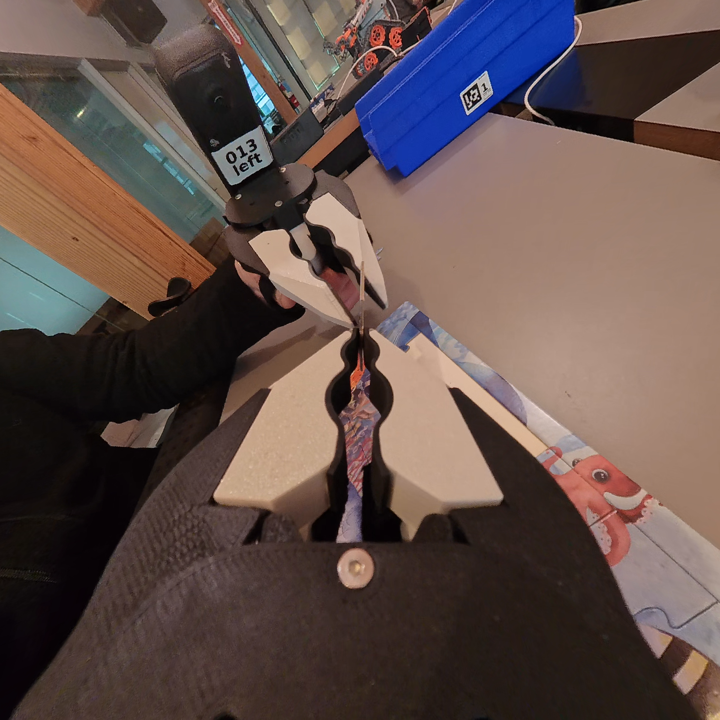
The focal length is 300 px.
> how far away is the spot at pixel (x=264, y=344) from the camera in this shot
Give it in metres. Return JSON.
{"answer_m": 0.450}
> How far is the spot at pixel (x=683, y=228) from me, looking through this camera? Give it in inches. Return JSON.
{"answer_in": 7.1}
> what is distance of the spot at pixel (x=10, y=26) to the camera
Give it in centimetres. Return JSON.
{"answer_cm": 257.0}
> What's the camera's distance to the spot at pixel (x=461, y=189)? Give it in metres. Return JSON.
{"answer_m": 0.365}
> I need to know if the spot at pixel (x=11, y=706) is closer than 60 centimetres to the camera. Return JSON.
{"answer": true}
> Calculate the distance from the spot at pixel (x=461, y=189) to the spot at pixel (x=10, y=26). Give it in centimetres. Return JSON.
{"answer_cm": 462.3}
